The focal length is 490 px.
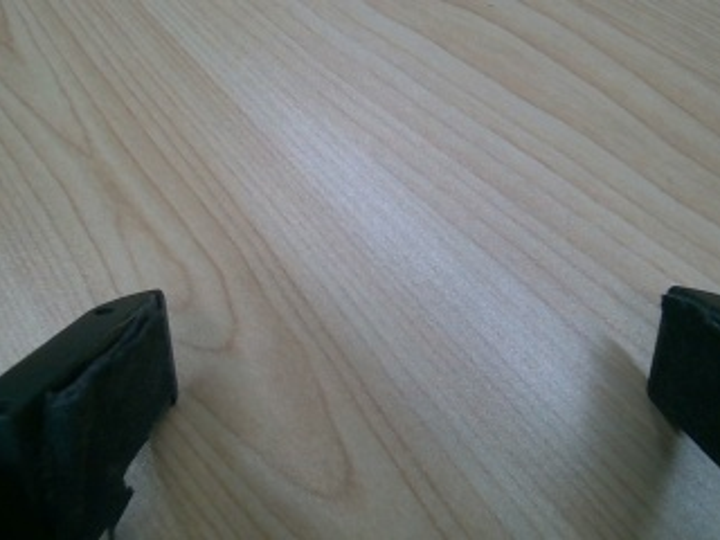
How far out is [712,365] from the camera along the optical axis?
0.230ft

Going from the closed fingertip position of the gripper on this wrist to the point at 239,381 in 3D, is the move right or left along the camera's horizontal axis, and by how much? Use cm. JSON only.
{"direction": "left", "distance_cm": 3.4}

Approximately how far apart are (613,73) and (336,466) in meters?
0.126

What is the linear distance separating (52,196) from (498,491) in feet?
0.386

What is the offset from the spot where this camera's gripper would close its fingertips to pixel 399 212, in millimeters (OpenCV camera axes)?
(-1, -20, 2)

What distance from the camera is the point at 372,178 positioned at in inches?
4.65

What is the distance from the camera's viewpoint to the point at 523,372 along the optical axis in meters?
0.096

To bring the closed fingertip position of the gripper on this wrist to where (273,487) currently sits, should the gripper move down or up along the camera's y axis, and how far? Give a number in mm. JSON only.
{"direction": "down", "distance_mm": 32}

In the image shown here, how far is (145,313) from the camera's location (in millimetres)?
73

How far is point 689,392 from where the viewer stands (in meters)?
0.075

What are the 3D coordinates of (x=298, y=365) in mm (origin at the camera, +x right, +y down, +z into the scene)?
(-12, 19, 97)

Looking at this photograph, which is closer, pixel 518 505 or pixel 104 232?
pixel 518 505

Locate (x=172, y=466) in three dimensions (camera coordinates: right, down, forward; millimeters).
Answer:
(-34, 36, 89)

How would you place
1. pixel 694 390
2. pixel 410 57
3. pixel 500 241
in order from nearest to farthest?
pixel 694 390, pixel 500 241, pixel 410 57

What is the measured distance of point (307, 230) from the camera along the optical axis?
0.112m

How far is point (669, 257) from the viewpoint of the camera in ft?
0.354

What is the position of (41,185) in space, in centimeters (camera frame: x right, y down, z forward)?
(-7.7, -2.0, 11.9)

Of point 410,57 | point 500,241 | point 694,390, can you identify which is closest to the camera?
point 694,390

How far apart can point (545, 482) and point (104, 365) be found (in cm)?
7.5

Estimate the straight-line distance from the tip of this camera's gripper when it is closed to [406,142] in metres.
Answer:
0.040

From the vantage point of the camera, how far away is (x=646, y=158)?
121 mm

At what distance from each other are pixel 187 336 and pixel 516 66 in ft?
0.367

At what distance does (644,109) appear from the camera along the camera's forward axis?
128mm

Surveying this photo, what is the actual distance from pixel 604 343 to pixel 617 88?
75mm

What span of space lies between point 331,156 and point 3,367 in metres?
0.084

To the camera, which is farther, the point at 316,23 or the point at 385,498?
the point at 316,23

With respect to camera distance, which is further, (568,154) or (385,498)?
(568,154)
